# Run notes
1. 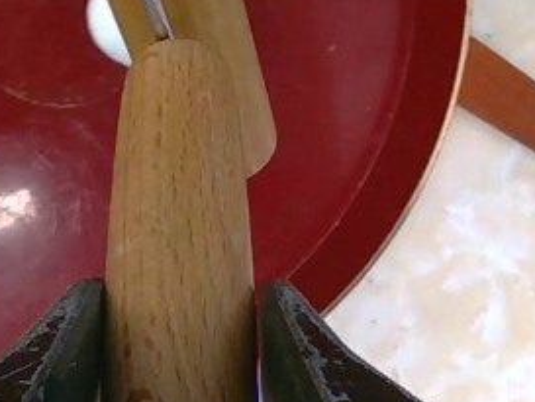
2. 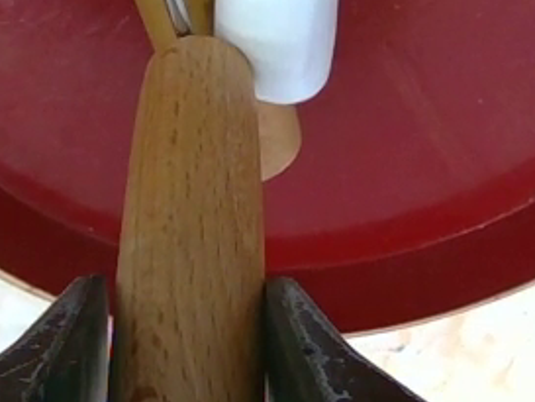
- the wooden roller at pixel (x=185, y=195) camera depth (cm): 14.1
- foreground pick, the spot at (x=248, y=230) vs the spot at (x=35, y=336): spot at (x=35, y=336)
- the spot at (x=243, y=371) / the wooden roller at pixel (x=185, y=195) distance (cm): 3.1
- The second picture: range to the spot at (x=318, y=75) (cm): 18.2
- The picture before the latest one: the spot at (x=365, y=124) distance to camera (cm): 34.7
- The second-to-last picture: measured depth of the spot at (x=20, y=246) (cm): 30.6
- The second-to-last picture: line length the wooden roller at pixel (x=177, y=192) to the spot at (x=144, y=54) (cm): 4.0
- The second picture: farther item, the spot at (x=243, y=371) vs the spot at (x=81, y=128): spot at (x=81, y=128)
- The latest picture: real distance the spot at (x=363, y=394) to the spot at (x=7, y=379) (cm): 4.0
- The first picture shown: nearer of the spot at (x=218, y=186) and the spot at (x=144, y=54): spot at (x=218, y=186)
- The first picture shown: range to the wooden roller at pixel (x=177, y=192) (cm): 13.8
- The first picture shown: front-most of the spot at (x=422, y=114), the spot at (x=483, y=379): spot at (x=422, y=114)
